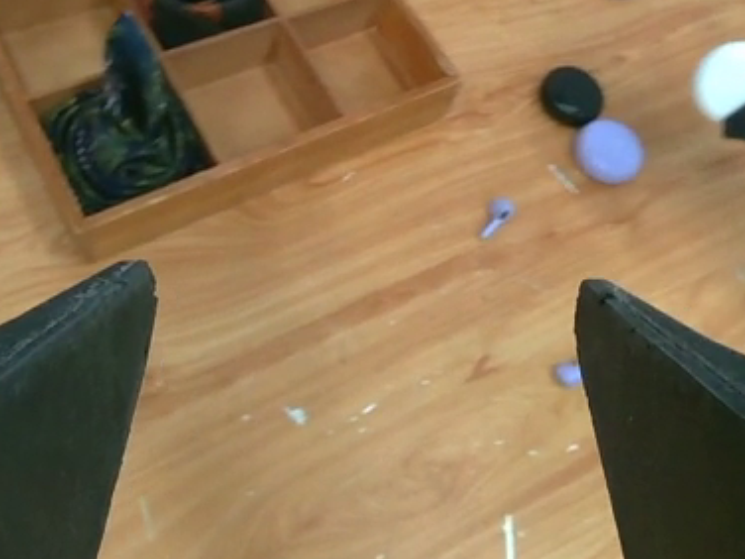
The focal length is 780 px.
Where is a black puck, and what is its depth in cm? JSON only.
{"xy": [573, 100], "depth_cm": 56.3}
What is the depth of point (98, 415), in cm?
12.1
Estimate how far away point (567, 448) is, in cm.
45.9
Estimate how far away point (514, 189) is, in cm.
53.8
